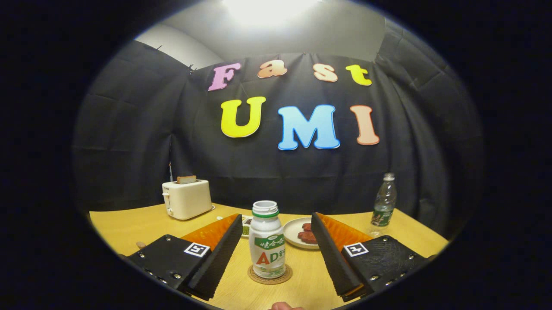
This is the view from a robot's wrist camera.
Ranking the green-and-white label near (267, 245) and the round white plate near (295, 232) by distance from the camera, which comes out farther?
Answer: The round white plate is deeper.
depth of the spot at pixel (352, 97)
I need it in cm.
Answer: It's 67.5 cm away.
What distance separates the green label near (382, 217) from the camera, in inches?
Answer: I'd estimate 10.9 in.
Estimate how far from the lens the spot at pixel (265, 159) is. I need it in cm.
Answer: It's roughly 73.2 cm from the lens.
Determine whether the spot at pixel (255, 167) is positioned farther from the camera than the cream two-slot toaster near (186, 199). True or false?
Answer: true
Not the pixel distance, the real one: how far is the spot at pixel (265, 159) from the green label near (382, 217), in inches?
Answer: I'd say 23.7 in.
